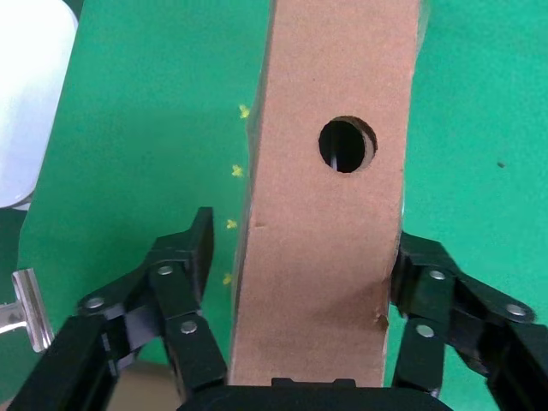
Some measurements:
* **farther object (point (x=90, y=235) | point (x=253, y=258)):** point (x=90, y=235)
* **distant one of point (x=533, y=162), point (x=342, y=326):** point (x=533, y=162)
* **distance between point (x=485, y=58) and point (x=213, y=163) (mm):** 316
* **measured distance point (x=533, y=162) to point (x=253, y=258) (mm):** 401
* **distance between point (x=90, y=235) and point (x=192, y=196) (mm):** 110
